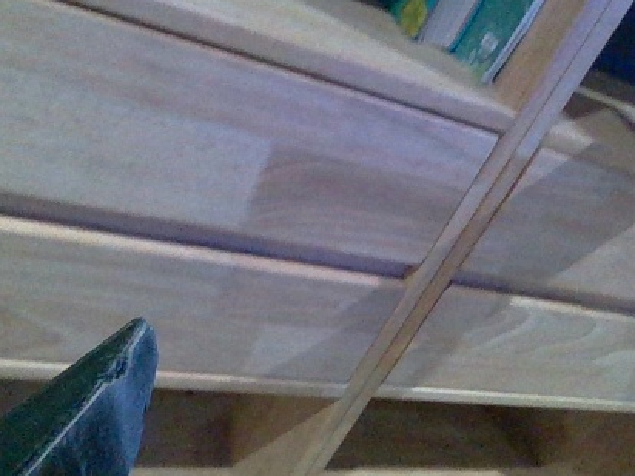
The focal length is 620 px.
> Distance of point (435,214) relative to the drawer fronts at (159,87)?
0.232 m.
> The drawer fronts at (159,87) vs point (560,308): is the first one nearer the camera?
Yes.
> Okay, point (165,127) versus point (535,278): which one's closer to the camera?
Point (165,127).
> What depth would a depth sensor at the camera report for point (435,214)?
0.484 m.
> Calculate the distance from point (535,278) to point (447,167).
0.179 m.
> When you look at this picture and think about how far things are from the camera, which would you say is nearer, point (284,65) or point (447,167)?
Point (284,65).
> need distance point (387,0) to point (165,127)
0.277 m.
